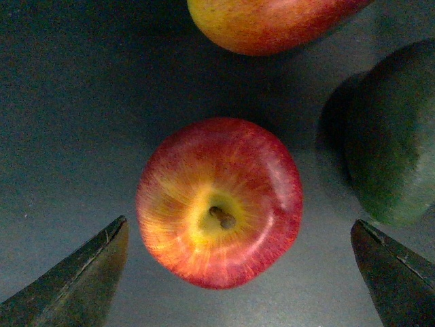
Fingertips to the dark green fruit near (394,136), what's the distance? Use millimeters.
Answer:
86 mm
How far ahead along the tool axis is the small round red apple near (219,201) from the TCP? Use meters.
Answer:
0.011 m
